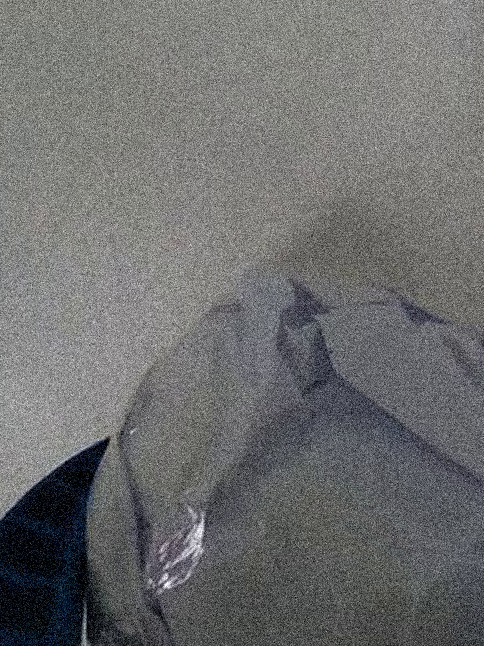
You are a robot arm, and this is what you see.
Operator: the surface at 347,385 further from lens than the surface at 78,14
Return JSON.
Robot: {"value": false}
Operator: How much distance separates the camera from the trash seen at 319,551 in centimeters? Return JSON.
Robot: {"value_cm": 9.5}
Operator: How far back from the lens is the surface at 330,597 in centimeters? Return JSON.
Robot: {"value_cm": 9.4}
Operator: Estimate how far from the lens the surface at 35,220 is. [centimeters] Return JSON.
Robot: {"value_cm": 15.6}
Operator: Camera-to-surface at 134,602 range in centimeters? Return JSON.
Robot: {"value_cm": 10.1}
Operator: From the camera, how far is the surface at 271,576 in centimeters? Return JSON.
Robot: {"value_cm": 9.5}
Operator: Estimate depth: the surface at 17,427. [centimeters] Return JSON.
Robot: {"value_cm": 16.4}
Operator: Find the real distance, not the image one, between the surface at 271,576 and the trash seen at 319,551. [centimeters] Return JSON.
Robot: {"value_cm": 0.7}
